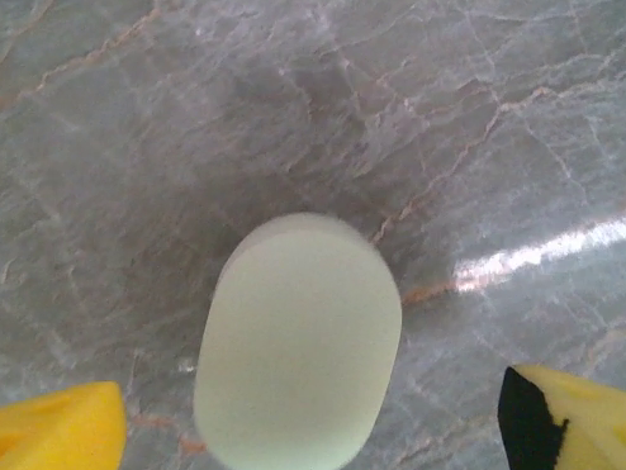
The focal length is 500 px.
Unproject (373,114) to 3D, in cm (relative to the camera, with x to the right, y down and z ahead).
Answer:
(1.4, -2.8, 11.6)

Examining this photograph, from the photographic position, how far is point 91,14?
10.7 cm

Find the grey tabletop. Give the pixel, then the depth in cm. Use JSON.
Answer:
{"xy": [435, 57], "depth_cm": 11.3}

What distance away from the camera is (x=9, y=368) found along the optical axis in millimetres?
129

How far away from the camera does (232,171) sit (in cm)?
11.8

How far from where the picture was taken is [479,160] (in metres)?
0.120

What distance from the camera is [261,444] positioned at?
0.108m

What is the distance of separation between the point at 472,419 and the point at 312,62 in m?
0.103

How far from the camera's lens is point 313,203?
121 mm

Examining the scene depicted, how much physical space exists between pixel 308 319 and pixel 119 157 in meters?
0.059

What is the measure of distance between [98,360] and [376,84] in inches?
3.88

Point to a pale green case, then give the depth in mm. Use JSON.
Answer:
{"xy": [298, 341], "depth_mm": 102}

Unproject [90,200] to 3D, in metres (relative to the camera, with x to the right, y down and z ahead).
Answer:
(-0.053, -0.008, 0.118)

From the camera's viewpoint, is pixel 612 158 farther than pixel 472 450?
No

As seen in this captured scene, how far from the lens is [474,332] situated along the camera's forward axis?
132 mm

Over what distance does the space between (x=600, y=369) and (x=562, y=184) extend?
53 mm

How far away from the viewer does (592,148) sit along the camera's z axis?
121 millimetres

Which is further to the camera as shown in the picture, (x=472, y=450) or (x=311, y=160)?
(x=472, y=450)
